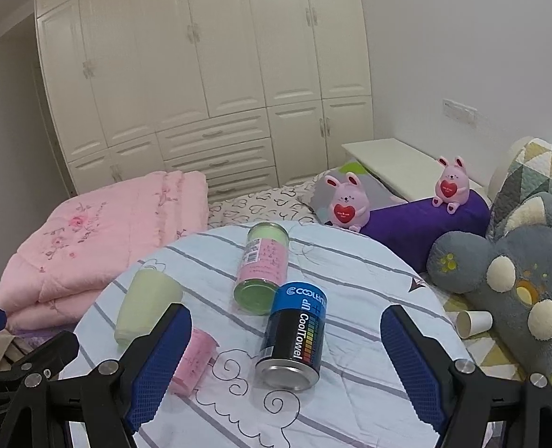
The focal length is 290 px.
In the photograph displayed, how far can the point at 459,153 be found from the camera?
1.177 meters

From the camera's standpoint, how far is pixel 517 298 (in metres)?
0.499

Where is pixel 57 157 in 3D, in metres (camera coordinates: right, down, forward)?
(-2.782, -0.866, 2.862)

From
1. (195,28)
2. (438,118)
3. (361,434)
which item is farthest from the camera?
(195,28)

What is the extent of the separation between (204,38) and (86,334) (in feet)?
6.162

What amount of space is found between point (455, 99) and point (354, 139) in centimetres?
103.5

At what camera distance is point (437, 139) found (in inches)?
52.53

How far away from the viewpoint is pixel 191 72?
171.1 centimetres

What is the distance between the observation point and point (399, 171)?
1.307 meters

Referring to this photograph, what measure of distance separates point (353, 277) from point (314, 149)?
1.816 metres

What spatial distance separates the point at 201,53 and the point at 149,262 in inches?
66.02

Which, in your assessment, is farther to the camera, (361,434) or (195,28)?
(195,28)

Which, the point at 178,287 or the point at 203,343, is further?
the point at 178,287

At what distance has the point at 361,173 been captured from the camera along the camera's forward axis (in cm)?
140.1

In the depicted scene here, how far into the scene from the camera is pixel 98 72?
1.559 metres

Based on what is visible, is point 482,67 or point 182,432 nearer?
point 182,432

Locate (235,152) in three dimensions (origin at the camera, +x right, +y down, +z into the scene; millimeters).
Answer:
(-291, -513, 2031)

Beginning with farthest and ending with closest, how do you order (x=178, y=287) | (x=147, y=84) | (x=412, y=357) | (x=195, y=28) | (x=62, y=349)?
(x=147, y=84) > (x=195, y=28) > (x=178, y=287) > (x=62, y=349) > (x=412, y=357)

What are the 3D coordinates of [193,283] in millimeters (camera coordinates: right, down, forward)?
(-134, 96, 451)

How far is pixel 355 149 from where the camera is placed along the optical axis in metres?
1.667

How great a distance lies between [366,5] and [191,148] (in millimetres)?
1639

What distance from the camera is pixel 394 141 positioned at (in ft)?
5.720

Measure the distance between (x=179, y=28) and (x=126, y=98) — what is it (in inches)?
23.69
